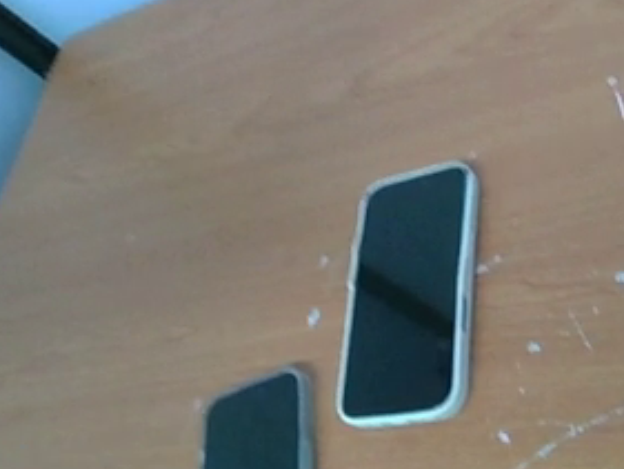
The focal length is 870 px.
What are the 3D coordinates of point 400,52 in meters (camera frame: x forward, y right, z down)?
(0.601, 0.063, -0.127)

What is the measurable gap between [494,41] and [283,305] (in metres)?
0.22

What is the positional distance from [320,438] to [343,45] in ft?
0.99

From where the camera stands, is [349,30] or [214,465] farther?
[349,30]

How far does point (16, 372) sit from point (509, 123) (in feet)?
1.40

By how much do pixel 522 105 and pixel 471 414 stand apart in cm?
18.9

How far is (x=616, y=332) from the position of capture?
401mm

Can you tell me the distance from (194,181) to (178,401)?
0.18 meters

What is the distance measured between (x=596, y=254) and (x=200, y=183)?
336mm

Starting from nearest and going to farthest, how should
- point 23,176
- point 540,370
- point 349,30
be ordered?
point 540,370, point 349,30, point 23,176

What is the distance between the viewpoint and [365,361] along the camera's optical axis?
473mm

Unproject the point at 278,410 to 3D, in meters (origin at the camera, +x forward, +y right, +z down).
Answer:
(0.502, -0.018, 0.099)

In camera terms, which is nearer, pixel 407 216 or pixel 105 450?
pixel 407 216

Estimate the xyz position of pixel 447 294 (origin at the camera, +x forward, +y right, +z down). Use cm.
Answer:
(45.8, 7.2, 3.2)

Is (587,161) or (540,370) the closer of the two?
(540,370)

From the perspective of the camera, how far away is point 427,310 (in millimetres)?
461

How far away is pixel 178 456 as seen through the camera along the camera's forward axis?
54.4 centimetres

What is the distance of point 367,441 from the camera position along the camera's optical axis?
0.46 metres

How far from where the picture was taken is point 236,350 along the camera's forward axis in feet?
1.83

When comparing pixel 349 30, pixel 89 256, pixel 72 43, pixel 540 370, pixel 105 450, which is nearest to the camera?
pixel 540 370

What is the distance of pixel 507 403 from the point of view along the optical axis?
0.42 metres

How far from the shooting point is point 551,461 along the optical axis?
0.39 metres

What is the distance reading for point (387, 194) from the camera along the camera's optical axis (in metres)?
0.52
